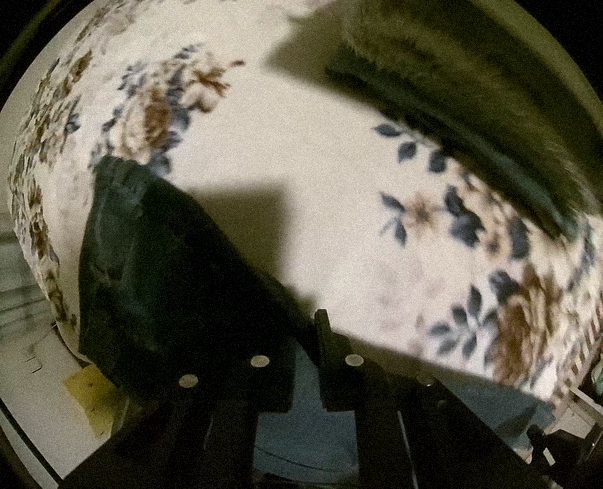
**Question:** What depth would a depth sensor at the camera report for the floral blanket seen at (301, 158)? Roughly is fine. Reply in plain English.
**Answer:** Looking through the camera, the floral blanket seen at (301, 158) is about 22cm away.

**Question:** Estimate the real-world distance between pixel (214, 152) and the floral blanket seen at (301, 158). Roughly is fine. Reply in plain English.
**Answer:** The straight-line distance between pixel (214, 152) and the floral blanket seen at (301, 158) is 10cm.

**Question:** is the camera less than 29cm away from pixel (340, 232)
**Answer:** Yes.

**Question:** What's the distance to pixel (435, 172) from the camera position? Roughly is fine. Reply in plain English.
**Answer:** The z-distance from the camera to pixel (435, 172) is 21cm.

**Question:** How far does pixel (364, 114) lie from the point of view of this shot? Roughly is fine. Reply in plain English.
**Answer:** The distance from the camera to pixel (364, 114) is 21cm.

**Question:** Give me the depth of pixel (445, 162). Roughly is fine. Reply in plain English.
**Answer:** The range from the camera to pixel (445, 162) is 20cm.

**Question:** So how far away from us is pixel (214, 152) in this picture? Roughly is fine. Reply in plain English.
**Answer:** Pixel (214, 152) has a depth from the camera of 23cm.

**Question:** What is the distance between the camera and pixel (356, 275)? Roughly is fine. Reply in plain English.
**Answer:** The range from the camera to pixel (356, 275) is 23cm.

